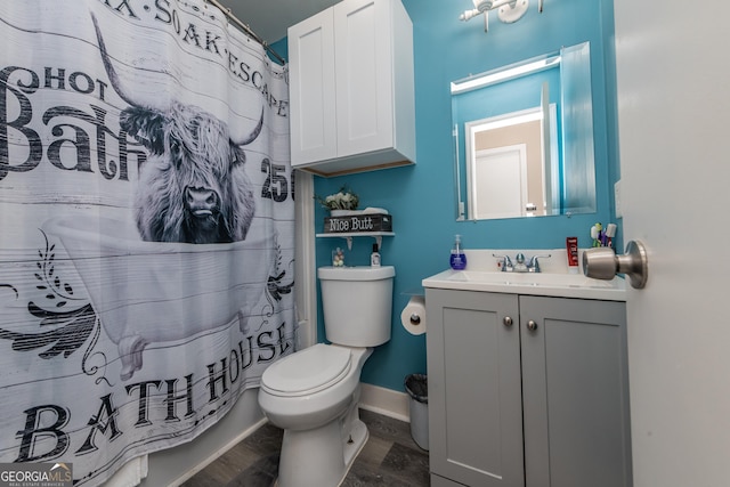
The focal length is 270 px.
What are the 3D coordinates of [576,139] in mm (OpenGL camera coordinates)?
(913, 448, -1180)

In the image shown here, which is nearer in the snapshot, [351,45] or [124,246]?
[124,246]

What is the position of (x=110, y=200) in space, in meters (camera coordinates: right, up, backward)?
(-0.87, 0.15, -0.93)

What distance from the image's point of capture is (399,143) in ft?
4.34

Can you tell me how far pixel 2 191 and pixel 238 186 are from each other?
0.71 meters

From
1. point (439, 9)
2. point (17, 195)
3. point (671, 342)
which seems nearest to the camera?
point (671, 342)

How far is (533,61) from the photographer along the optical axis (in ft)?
4.07

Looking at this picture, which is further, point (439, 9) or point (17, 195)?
point (439, 9)

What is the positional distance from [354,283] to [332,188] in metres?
0.69

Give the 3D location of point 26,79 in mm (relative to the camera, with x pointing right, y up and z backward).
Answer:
(-975, 474, -788)

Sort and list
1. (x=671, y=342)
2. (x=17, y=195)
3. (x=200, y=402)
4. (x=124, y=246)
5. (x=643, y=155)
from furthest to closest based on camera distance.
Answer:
(x=200, y=402)
(x=124, y=246)
(x=17, y=195)
(x=643, y=155)
(x=671, y=342)

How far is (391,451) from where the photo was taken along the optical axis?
1290mm

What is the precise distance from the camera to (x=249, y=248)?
4.56 feet

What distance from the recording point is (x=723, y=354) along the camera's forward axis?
0.68 ft

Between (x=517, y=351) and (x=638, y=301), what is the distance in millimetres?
590

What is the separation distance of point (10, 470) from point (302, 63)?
1865mm

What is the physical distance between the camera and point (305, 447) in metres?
1.07

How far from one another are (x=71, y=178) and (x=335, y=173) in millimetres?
1168

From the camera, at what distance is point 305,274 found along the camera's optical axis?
1783 millimetres

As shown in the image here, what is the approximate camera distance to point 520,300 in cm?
89

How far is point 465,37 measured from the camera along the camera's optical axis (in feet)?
4.48

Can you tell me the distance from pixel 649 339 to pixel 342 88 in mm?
1446

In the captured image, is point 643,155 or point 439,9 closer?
point 643,155
